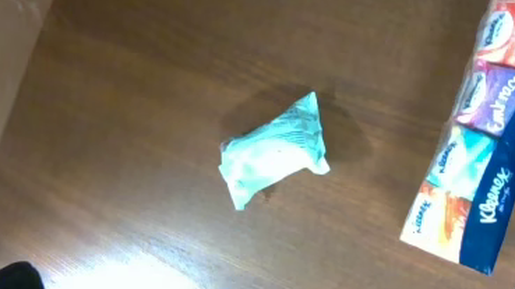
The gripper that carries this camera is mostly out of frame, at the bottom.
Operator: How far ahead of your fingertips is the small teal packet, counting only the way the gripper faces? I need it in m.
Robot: 0.306
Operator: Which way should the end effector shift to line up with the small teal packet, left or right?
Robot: left
